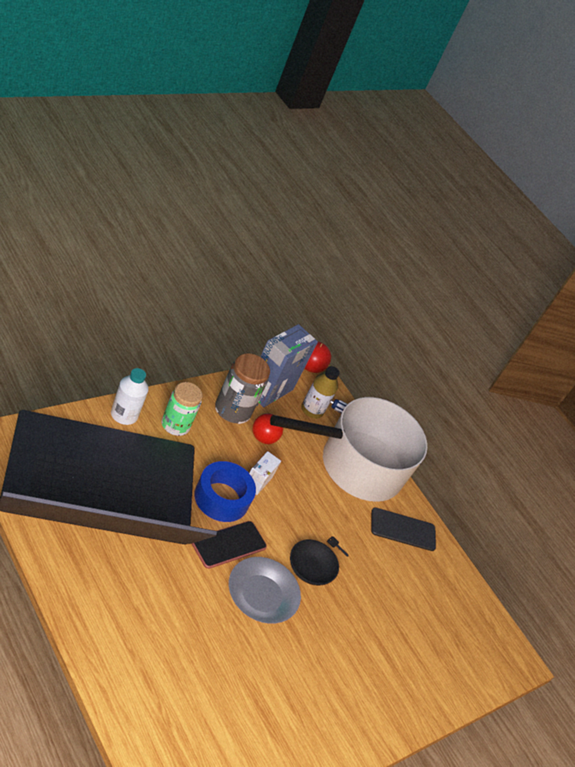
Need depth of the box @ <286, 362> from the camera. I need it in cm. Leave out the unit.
214
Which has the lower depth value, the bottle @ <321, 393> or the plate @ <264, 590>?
plate
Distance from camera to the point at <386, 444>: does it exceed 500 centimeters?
no
